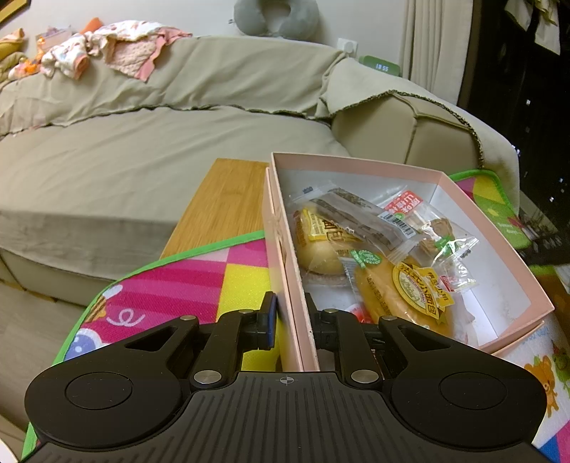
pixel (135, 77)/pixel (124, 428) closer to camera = pixel (124, 428)
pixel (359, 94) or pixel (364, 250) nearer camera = pixel (364, 250)
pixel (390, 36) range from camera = 34 inches
